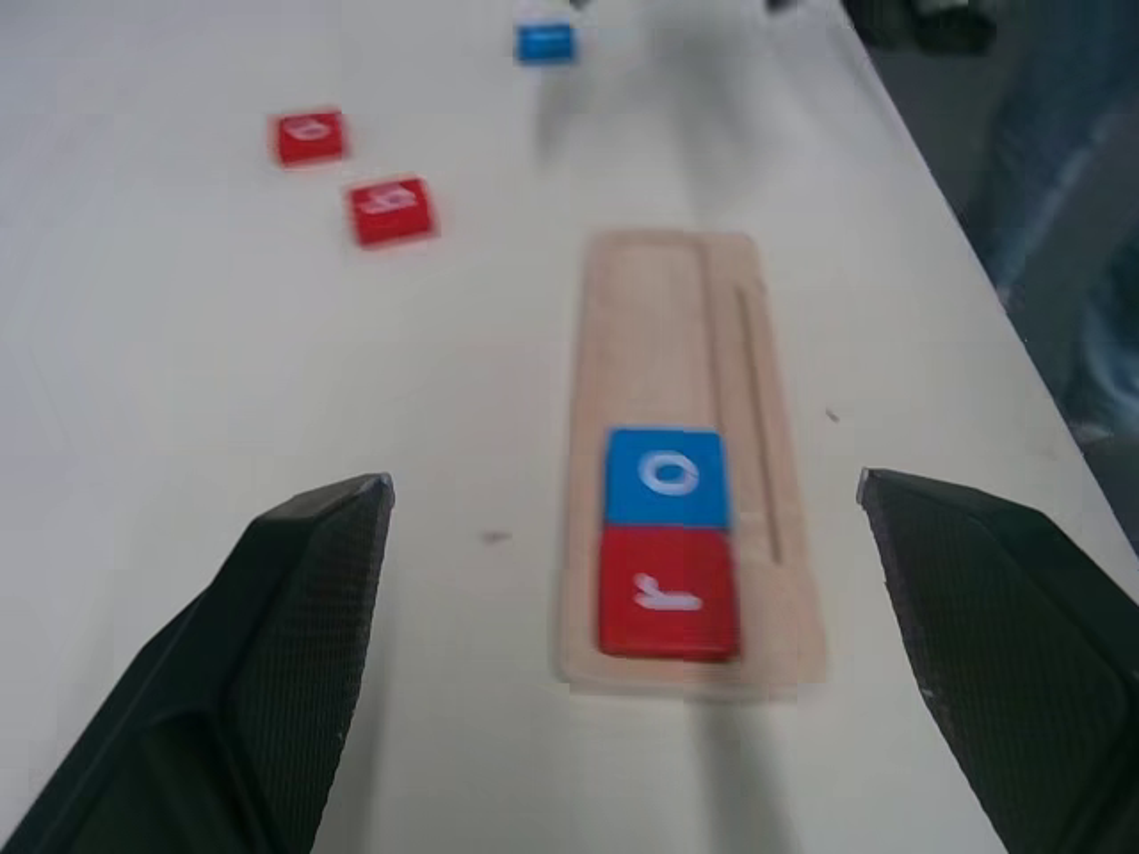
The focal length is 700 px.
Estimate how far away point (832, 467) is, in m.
0.191
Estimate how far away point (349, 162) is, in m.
0.300
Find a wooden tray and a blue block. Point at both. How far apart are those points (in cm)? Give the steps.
Wooden tray: at (673, 346), depth ≈ 22.2 cm
Blue block: at (666, 475), depth ≈ 17.6 cm
Gap across the image ≈ 3.9 cm
Depth gap = 22.2 − 17.6 = 4.6 cm
Straight-line distance = √(gap across the image² + depth gap²) = √(3.9² + 4.6²) = 6.0 cm
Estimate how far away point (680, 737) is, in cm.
14.7
